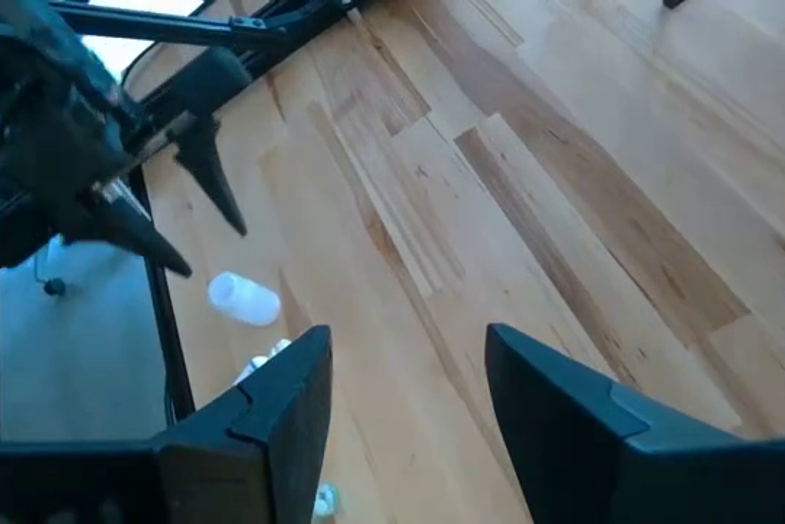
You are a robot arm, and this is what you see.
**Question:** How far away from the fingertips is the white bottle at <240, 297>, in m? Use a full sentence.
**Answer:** Right now, the white bottle at <240, 297> is 0.282 metres from the gripper tips.

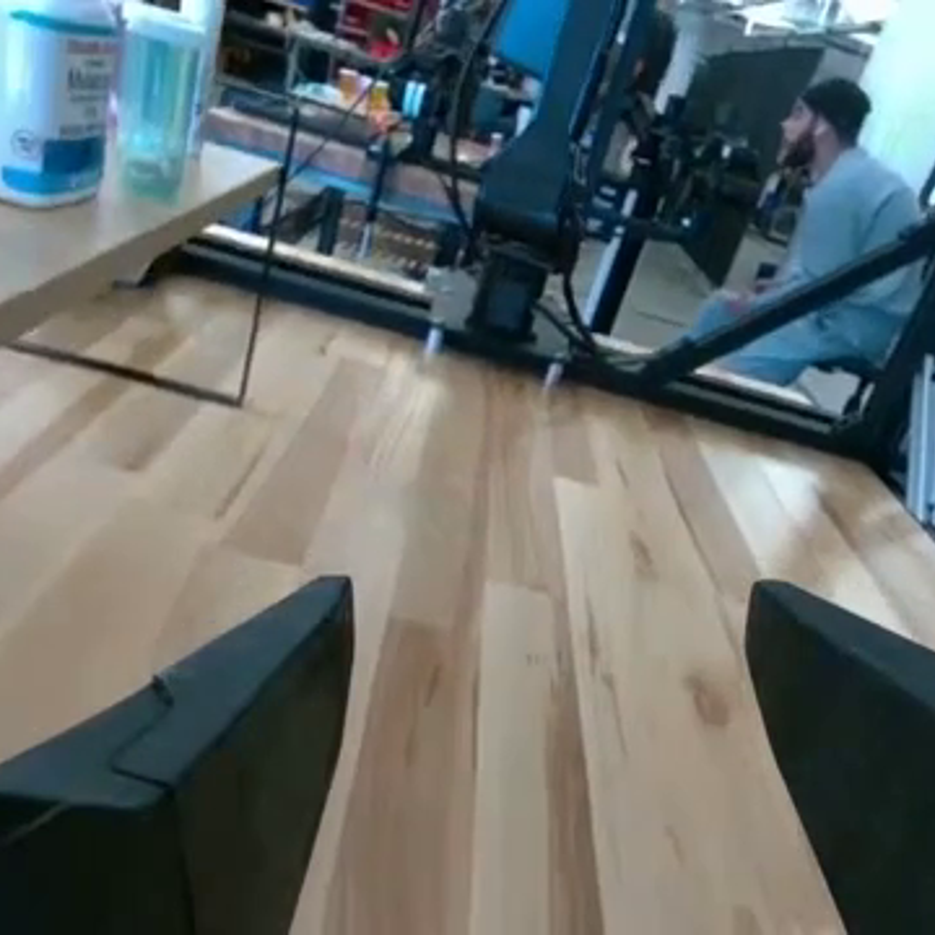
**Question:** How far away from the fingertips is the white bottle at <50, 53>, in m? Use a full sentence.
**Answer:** Right now, the white bottle at <50, 53> is 0.241 metres from the gripper tips.

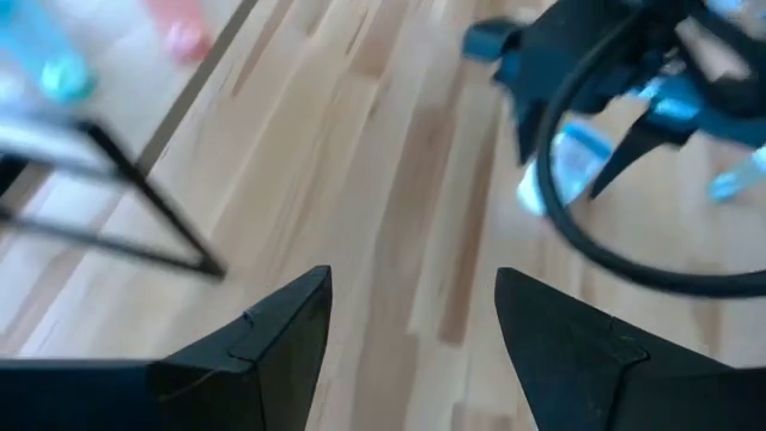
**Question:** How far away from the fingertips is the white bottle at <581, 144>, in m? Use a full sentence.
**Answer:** Right now, the white bottle at <581, 144> is 0.237 metres from the gripper tips.

